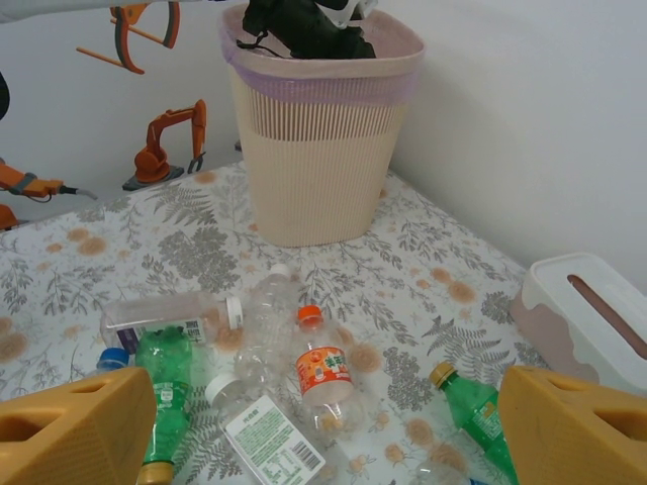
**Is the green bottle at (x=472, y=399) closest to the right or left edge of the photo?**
right

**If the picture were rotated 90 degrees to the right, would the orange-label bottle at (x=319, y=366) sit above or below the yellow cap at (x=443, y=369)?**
above

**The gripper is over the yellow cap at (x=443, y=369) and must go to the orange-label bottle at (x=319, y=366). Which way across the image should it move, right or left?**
left

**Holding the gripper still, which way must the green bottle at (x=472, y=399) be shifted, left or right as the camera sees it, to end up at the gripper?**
left

